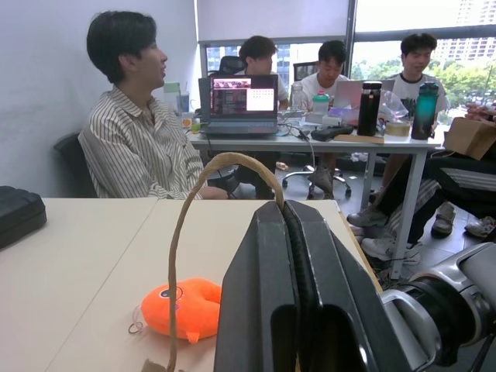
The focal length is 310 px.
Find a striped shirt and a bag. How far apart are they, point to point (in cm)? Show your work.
Striped shirt: at (138, 158), depth ≈ 88.4 cm
Bag: at (469, 137), depth ≈ 111.5 cm
Difference in the image plane ≈ 113.7 cm
Depth difference = 111.5 − 88.4 = 23.1 cm
Distance = √(difference in the image plane² + depth difference²) = √(113.7² + 23.1²) = 116.0 cm
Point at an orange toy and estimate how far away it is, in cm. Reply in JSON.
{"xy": [198, 296], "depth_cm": 36.5}
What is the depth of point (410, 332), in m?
0.25
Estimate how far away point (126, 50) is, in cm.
85.1
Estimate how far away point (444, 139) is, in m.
1.21
